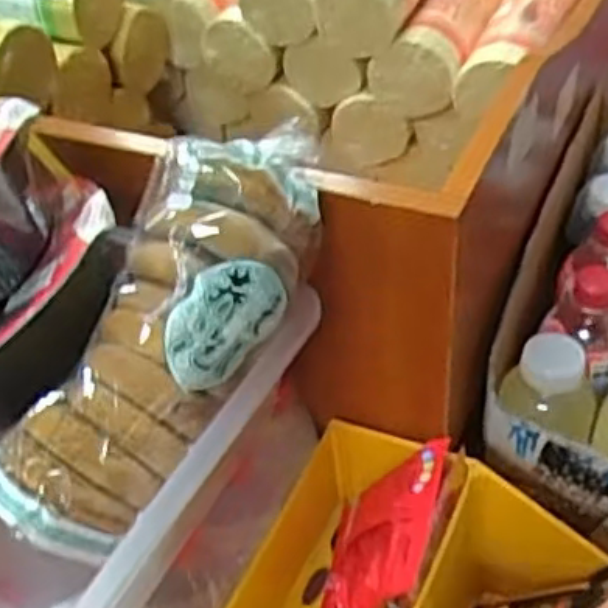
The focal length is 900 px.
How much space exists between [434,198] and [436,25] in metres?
0.260

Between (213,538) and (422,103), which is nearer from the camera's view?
(213,538)

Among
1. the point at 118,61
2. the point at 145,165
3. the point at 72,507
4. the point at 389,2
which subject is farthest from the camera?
the point at 118,61

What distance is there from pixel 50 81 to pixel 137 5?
0.382ft

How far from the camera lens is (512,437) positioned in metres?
0.603

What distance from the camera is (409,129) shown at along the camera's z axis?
0.717 metres

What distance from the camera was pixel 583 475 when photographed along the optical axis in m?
0.593

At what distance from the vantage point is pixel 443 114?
0.701 meters

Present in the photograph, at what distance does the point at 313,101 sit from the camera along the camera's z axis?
29.00 inches

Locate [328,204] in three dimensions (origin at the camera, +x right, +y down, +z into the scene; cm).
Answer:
(1.3, -5.3, 48.8)

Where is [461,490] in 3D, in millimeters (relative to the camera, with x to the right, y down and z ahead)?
(94, 113, 542)

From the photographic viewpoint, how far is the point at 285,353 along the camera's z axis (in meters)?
0.456

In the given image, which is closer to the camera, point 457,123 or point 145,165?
point 145,165

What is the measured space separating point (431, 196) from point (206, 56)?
13.55 inches

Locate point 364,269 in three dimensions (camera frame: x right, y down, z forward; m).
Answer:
(0.035, -0.019, 0.530)

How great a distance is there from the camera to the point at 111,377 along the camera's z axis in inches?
17.30

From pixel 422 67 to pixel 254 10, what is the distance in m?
0.135

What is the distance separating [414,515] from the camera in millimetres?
522

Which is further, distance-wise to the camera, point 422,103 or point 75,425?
point 422,103

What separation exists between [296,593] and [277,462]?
85mm

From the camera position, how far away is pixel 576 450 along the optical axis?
581mm

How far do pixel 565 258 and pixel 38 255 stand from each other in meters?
0.423

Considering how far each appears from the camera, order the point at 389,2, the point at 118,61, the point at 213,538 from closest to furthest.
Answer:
the point at 213,538
the point at 389,2
the point at 118,61
